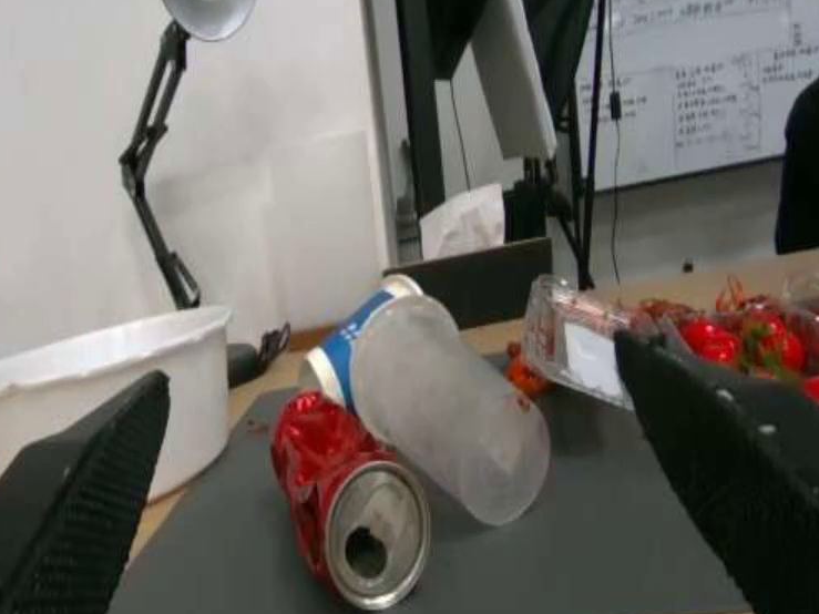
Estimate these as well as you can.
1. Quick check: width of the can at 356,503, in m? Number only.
0.067
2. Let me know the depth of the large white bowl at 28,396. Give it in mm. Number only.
366
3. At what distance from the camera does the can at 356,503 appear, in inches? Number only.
9.8
